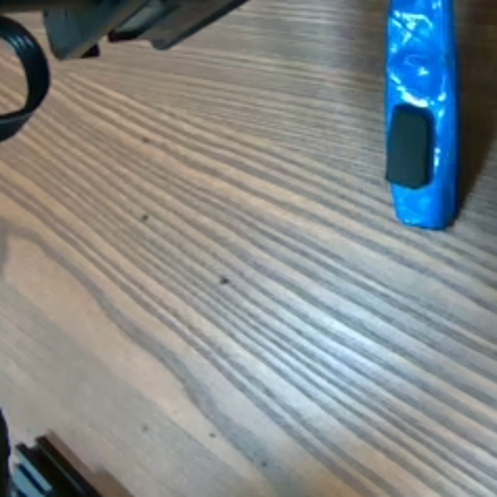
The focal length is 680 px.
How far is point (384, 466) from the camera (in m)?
0.248
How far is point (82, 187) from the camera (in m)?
0.373
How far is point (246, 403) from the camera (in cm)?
29.7
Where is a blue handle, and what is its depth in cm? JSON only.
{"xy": [420, 139], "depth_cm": 20.4}
